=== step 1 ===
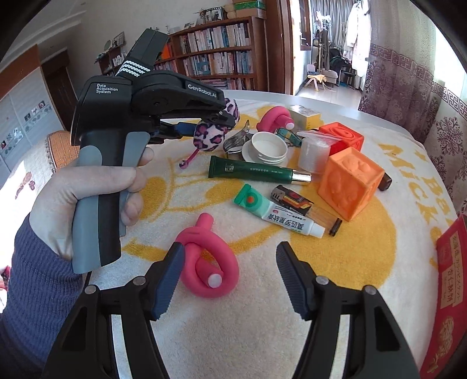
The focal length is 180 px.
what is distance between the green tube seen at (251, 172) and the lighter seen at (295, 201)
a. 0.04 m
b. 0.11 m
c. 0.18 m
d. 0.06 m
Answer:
d
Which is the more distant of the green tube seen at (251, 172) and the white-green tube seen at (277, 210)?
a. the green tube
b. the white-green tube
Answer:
a
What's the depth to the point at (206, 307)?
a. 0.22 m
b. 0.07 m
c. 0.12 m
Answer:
c
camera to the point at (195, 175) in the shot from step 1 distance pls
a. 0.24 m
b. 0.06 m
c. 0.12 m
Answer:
a
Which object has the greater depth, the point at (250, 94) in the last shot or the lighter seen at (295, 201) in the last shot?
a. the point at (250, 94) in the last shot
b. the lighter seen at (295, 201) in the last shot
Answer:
a
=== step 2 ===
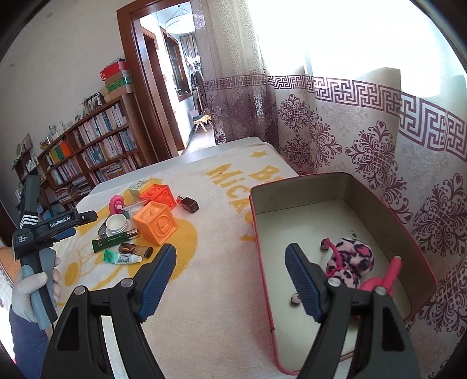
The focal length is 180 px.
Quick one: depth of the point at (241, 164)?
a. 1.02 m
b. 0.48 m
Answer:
b
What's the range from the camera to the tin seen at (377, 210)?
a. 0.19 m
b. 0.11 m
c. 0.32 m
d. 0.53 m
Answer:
a
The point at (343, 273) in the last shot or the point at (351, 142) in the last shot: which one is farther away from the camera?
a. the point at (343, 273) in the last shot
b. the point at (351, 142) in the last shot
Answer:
b
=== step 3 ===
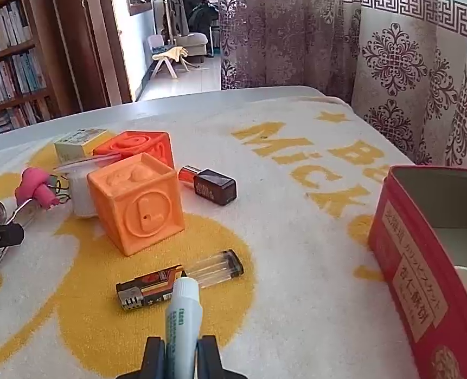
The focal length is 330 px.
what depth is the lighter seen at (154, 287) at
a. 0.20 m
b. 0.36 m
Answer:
a
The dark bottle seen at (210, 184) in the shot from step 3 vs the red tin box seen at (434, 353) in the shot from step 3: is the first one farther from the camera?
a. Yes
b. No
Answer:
a
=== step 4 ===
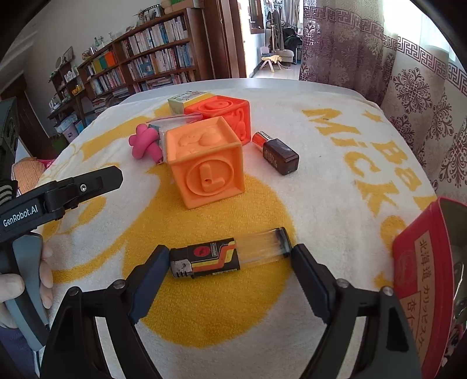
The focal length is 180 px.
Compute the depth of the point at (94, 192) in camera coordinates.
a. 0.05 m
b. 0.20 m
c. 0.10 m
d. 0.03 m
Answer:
c
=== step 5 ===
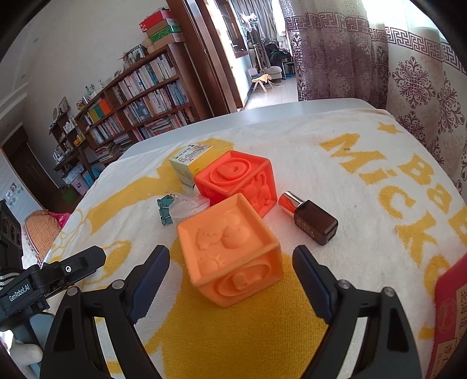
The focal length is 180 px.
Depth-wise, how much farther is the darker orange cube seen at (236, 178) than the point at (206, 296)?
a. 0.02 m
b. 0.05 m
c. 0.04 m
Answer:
b
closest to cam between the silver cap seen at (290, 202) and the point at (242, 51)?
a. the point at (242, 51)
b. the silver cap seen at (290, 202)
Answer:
b
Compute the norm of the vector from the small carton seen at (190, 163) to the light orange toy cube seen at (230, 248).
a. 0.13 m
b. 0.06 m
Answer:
a
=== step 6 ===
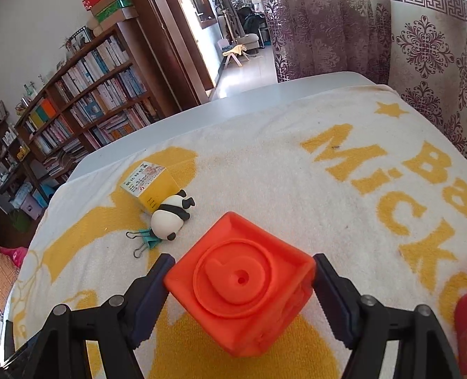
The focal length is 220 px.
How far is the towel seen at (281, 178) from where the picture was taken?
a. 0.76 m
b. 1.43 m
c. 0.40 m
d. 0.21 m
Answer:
d
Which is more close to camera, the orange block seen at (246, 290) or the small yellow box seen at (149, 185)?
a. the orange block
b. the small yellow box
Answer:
a
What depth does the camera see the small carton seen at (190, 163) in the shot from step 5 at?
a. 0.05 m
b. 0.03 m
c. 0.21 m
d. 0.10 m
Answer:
c
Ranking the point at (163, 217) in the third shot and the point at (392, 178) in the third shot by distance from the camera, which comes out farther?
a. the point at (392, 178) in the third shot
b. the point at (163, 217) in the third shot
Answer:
b
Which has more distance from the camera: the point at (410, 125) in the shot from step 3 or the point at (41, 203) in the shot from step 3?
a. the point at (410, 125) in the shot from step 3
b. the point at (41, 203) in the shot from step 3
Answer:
a
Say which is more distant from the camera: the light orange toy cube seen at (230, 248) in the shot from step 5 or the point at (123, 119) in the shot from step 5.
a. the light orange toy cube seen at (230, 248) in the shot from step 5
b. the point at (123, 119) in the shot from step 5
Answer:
b
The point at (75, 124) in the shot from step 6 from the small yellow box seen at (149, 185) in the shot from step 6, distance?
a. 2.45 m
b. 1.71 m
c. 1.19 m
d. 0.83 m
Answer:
b
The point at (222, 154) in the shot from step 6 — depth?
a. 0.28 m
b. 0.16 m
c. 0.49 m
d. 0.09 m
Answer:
a
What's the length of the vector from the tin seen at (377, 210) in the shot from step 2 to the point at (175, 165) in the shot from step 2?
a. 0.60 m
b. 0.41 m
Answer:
a
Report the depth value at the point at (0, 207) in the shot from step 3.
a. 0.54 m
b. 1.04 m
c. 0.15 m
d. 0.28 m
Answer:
d
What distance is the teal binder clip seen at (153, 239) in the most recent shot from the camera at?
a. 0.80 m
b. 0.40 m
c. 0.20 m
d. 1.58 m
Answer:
c
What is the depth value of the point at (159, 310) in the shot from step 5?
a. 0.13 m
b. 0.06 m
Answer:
a
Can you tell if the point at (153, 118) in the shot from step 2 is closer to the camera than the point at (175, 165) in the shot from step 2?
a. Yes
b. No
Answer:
b
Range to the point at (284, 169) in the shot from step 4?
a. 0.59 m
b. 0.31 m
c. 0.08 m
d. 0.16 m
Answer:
d
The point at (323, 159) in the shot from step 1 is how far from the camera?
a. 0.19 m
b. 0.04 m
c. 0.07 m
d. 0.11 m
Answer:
a
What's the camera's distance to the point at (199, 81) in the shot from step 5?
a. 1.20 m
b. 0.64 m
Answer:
a
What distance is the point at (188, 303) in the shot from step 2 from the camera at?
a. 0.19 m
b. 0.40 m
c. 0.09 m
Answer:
a
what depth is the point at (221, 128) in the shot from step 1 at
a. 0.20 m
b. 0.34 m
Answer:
a
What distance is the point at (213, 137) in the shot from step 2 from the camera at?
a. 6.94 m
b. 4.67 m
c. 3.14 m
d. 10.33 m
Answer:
c
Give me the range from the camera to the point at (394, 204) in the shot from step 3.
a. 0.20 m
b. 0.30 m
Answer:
a
